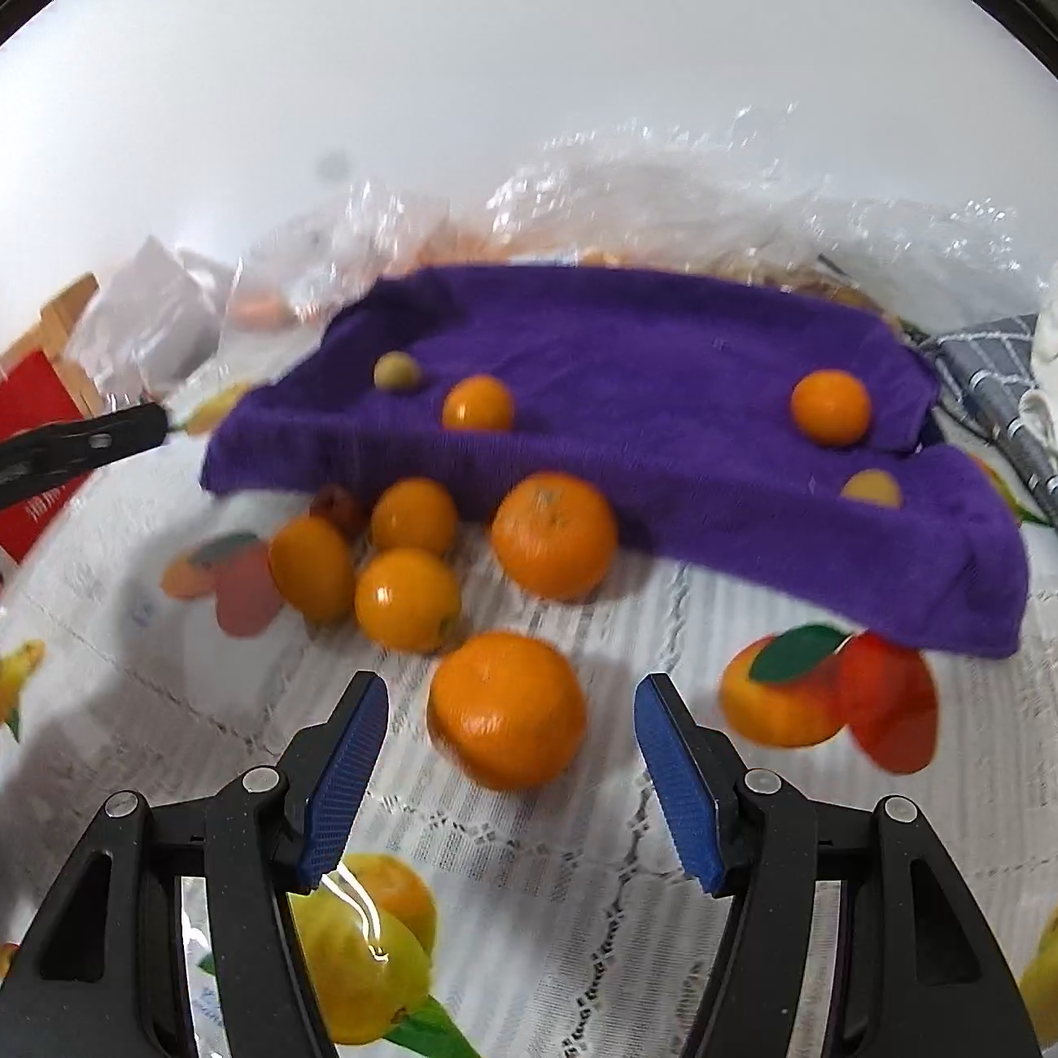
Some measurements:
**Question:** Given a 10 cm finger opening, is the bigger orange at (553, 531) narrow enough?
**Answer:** Yes.

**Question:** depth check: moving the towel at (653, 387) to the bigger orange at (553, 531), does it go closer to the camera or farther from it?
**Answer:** Closer.

